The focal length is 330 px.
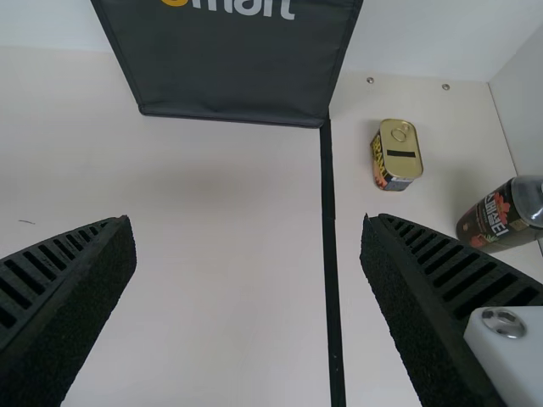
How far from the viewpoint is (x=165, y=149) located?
0.503 metres

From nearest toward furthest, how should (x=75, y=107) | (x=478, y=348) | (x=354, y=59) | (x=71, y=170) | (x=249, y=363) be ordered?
(x=478, y=348)
(x=249, y=363)
(x=71, y=170)
(x=75, y=107)
(x=354, y=59)

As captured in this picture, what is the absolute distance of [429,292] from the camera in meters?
0.075

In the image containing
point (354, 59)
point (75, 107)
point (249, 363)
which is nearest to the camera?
point (249, 363)

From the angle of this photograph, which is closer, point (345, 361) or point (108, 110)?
point (345, 361)

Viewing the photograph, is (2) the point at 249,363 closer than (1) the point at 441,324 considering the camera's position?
No

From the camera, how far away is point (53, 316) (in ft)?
0.229

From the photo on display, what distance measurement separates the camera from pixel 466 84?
1.997 feet

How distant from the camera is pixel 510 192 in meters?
0.382

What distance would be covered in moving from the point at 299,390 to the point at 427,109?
486 mm

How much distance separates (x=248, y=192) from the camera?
48.3 cm

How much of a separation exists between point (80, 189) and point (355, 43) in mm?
487

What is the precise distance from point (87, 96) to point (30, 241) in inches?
9.71

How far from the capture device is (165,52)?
1.386 feet

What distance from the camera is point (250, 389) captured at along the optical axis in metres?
0.377

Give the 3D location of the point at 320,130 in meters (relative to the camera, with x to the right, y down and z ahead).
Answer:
(0.078, -0.118, 0.539)

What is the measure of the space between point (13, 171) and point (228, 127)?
315mm

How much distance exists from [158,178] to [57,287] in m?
0.425

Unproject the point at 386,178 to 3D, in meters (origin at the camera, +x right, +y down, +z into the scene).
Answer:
(0.162, -0.035, 0.471)

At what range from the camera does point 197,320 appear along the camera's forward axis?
1.327 feet

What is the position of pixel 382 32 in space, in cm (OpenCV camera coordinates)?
(17.8, -27.5, 53.3)

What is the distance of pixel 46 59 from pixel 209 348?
547 mm

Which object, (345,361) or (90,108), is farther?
(90,108)
